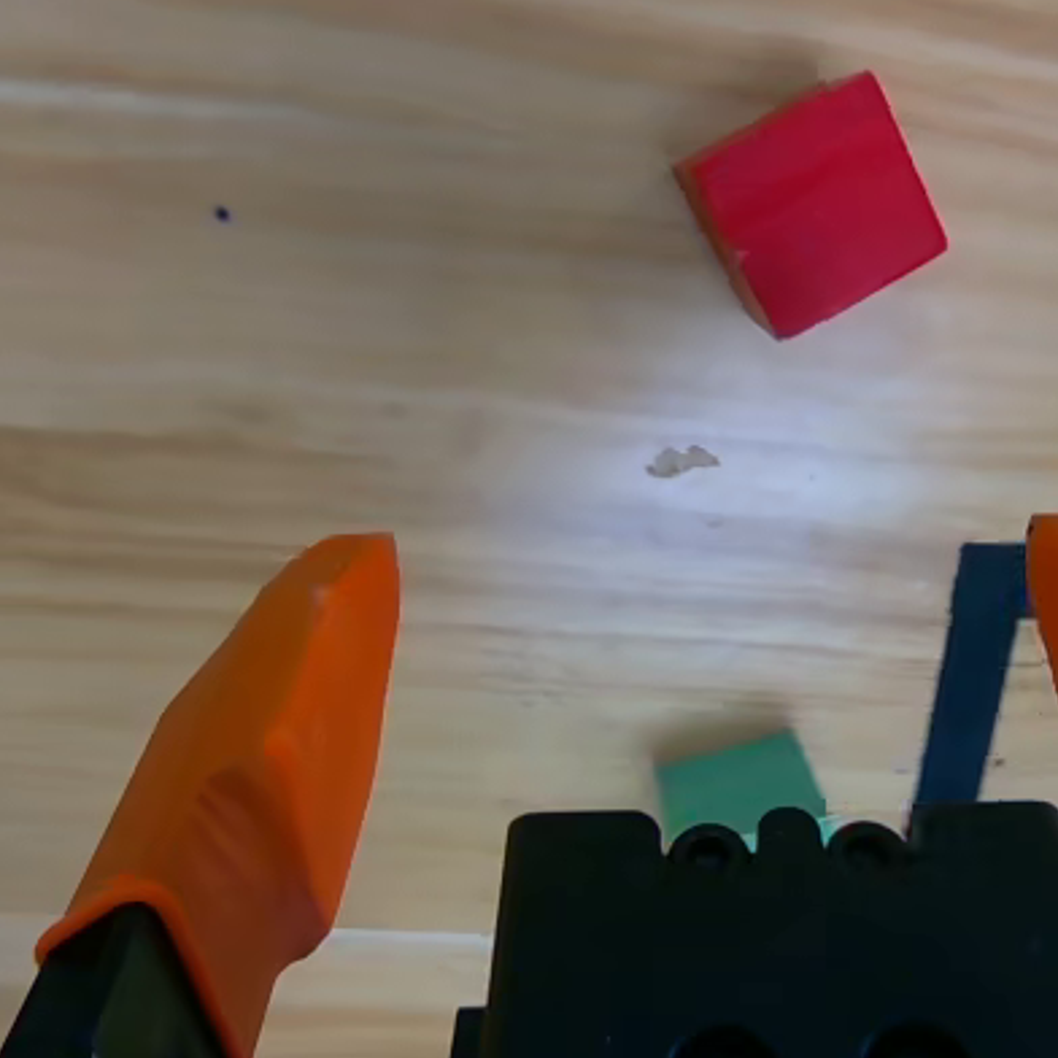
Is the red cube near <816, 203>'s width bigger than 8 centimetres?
no
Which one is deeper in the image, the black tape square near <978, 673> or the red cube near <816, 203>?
black tape square
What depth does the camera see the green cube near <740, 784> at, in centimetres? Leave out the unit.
28.1
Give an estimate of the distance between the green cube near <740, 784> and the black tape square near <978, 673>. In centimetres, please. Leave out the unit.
7.3
